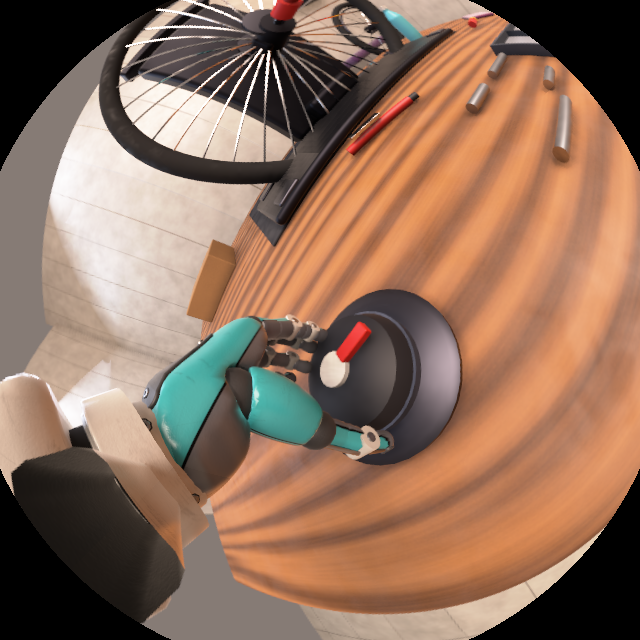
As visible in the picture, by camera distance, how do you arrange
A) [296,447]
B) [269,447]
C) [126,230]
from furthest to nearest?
[126,230], [269,447], [296,447]

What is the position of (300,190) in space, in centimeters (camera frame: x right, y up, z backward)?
(-3.3, 22.0, -31.5)

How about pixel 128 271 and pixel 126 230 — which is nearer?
pixel 126 230

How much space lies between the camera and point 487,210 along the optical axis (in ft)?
0.312

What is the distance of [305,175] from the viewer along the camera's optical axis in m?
0.305

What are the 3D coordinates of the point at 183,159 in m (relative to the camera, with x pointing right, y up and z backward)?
(-0.310, 0.364, -0.313)

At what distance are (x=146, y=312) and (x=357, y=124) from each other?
6.868 feet

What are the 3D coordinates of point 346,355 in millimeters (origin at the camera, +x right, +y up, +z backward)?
(13, -18, -106)

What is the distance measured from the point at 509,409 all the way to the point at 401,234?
0.141 meters

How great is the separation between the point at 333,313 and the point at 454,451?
14.4cm

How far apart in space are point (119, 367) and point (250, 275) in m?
2.063

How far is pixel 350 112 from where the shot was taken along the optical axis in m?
0.262

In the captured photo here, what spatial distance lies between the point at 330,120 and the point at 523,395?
1.862 ft

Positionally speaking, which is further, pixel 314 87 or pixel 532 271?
pixel 314 87

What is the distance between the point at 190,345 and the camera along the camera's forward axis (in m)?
1.888

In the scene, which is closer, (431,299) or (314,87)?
(431,299)

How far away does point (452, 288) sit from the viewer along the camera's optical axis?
10.9cm

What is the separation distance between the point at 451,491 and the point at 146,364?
242.9cm

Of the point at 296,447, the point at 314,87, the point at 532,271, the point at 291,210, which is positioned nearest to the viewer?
the point at 532,271

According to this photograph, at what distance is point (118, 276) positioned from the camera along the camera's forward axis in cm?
121.3

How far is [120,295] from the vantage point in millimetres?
1298

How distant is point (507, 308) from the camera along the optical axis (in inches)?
3.15

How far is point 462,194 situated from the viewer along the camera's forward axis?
0.365ft
